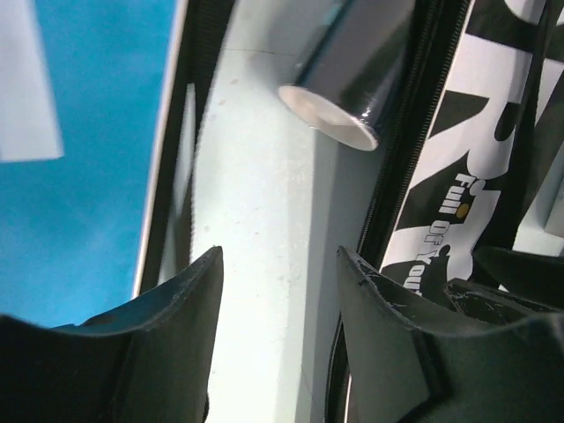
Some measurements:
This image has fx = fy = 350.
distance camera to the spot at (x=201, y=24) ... 18 cm
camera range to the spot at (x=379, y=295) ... 9 cm
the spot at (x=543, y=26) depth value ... 18 cm
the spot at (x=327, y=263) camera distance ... 27 cm
